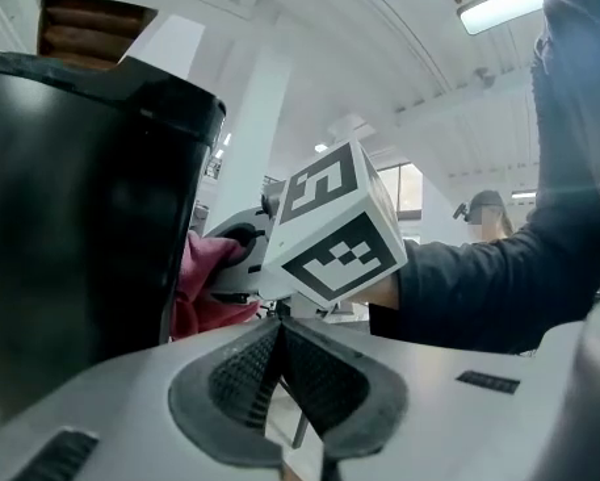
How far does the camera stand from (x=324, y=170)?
4.92 inches

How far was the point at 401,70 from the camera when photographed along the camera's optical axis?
1373mm

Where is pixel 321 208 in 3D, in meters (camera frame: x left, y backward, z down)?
(-0.011, -0.104, -0.017)

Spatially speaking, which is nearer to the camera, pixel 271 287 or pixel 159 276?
pixel 159 276

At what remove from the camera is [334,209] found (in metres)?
0.097

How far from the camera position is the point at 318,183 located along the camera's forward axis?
12.1cm

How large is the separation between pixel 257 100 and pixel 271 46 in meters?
0.511

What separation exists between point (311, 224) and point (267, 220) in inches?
3.61

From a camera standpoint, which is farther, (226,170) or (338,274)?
(226,170)

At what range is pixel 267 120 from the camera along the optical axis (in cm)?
100.5

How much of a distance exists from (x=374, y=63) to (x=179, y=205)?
85.55 inches

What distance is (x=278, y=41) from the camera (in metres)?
1.007

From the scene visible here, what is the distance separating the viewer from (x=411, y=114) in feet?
5.884

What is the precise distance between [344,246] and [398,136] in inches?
101.84

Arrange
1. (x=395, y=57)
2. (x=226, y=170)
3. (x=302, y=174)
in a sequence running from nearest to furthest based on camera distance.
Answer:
(x=302, y=174)
(x=226, y=170)
(x=395, y=57)

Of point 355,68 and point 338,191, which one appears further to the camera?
point 355,68

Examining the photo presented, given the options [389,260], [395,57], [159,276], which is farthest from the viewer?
[395,57]

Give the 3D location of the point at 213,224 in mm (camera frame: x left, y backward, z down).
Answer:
(411, -885, -75)

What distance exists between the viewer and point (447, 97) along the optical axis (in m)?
1.446

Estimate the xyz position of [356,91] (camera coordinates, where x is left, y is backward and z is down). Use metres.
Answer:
(-0.578, -1.585, -1.410)

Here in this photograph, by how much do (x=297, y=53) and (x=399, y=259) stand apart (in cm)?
181.5

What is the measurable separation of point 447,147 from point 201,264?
3298mm

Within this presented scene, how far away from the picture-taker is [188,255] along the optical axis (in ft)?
0.513
